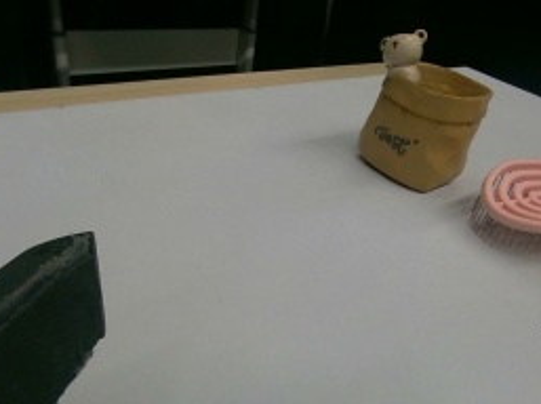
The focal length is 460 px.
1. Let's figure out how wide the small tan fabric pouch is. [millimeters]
74
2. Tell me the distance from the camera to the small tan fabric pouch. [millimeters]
324
